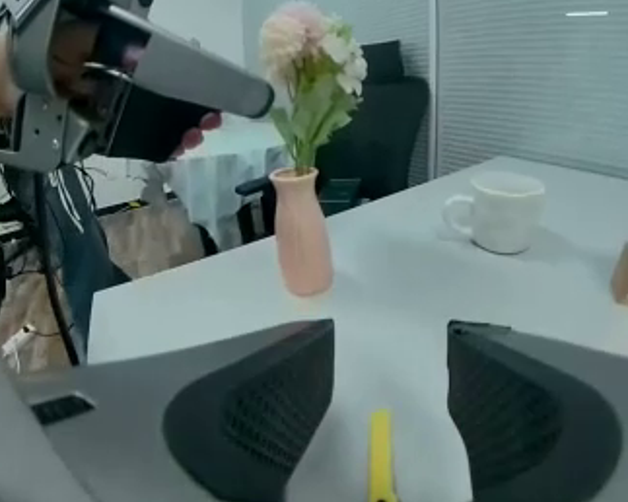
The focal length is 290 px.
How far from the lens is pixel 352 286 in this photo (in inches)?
13.24

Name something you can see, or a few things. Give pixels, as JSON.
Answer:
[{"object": "knife", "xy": [380, 481]}]

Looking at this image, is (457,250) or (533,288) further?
(457,250)

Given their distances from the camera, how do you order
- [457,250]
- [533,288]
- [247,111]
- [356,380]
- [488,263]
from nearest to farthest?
[247,111] < [356,380] < [533,288] < [488,263] < [457,250]

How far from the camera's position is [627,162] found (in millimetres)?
452

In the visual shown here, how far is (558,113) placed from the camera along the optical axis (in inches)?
21.96

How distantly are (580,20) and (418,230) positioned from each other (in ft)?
2.399

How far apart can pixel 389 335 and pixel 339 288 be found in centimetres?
8.8

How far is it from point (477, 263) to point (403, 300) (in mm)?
116

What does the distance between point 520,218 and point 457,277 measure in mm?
107

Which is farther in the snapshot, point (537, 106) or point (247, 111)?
point (537, 106)

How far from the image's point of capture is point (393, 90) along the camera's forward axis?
95.1cm

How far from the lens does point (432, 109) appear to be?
0.931 metres

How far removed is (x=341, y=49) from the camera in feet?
0.724

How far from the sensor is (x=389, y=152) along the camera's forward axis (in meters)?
1.022

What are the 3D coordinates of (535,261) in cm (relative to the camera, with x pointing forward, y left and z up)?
(30.8, -27.4, -2.7)

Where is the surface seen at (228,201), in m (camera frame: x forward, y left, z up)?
(1.219, 0.356, 0.194)

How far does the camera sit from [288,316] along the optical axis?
31.1 centimetres
